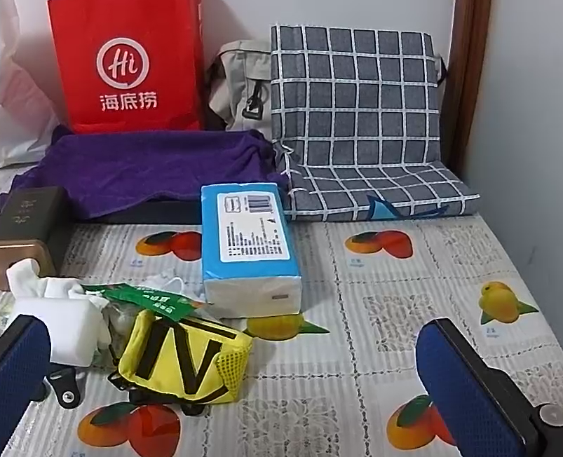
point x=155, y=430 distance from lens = 12.0 inches
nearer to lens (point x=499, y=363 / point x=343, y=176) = point x=499, y=363
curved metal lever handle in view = no
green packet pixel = x=148, y=301
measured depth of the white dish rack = not in view
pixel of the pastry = not found
